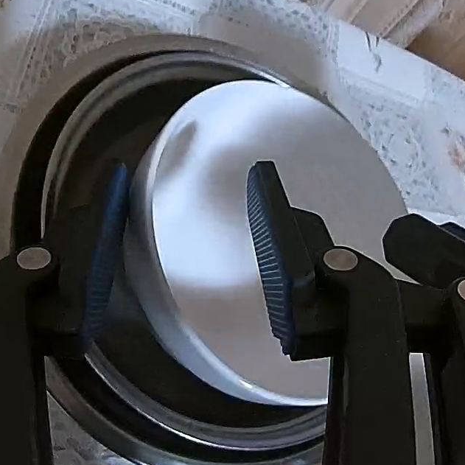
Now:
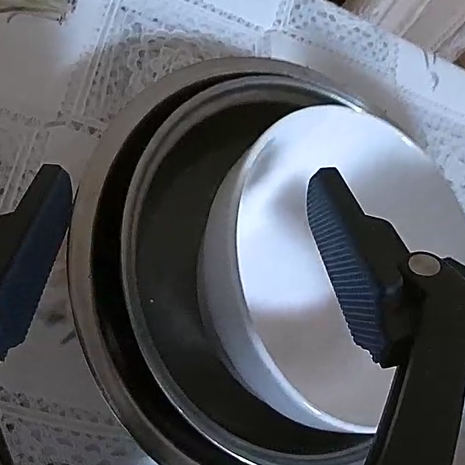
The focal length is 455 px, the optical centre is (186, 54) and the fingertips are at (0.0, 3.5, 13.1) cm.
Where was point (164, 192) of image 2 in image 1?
[87, 166]
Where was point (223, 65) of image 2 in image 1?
[146, 43]
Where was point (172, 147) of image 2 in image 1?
[93, 123]
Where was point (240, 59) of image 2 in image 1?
[165, 37]
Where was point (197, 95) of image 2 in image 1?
[118, 72]
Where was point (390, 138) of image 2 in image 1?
[315, 113]
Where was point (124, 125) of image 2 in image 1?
[45, 100]
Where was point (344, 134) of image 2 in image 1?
[266, 110]
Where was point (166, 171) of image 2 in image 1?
[89, 147]
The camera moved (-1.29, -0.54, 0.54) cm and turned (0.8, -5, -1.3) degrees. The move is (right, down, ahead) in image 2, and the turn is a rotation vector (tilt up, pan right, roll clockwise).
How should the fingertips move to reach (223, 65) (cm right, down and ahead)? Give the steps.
In image 1: (146, 43)
Lens distortion: small
Corrected for the turn = (146, 43) rotated by (-0.8, 5, 1.3) degrees = (186, 49)
Shift in x = 186 - 223 = -37 px
Pixels from centre = 186 - 186 = 0 px
Depth = (focal length * move right - pixels from centre * move ahead) / shift = (455 * (-1.29) - 0 * 0.54) / (-37) = (-586.95 - 0) / (-37) = -586.95 / (-37) = 15.9 cm
Right of the camera = (x - centre x) * depth / focal length = (223 - 186) * 15.9 / 455 = 1.3 cm
Down from the camera = (y - centre y) * depth / focal length = (65 - 54) * 15.9 / 455 = 0.4 cm
From the fingertips = (right, down, depth) - fingertips = (1.3, 0.4, 15.9) - (0.0, 3.5, 13.1) = (1.3, -3.1, 2.8) cm
Would closing now pinch that exact spot? no
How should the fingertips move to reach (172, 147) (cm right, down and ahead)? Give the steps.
In image 1: (93, 123)
Lens distortion: small
Corrected for the turn = (93, 123) rotated by (-0.8, 5, 1.3) degrees = (132, 127)
Shift in x = 132 - 172 = -40 px
Pixels from centre = 132 - 186 = -54 px
Depth = (focal length * move right - pixels from centre * move ahead) / shift = (455 * (-1.29) - (-54) * 0.54) / (-40) = (-586.95 - (-29.16)) / (-40) = -557.79 / (-40) = 13.9 cm
Right of the camera = (x - centre x) * depth / focal length = (172 - 186) * 13.9 / 455 = -0.4 cm
Down from the camera = (y - centre y) * depth / focal length = (147 - 54) * 13.9 / 455 = 2.8 cm
From the fingertips = (right, down, depth) - fingertips = (-0.4, 2.8, 13.9) - (0.0, 3.5, 13.1) = (-0.4, -0.7, 0.8) cm
Would closing now pinch that exact spot? maybe
